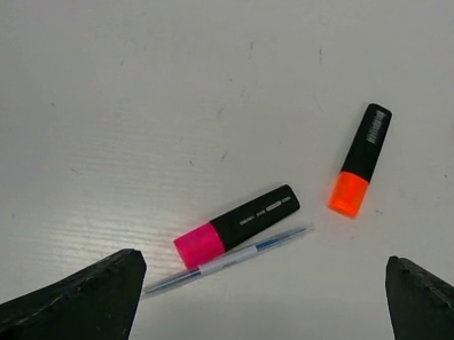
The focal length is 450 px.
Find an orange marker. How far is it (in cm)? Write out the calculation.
Location: (365, 151)
Edges: (347, 155), (375, 165)
Size in the image = √((375 - 347)² + (165 - 155)²) = 30 px
Real size ≈ 2.6 cm
Distance from the camera = focal length × real size / size in the image = 450 × 2.6 / 30 = 39.0 cm
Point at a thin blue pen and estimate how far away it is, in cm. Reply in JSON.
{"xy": [250, 252], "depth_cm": 36.5}
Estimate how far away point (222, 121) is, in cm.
38.0
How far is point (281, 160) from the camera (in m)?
0.385
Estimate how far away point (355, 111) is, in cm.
40.7
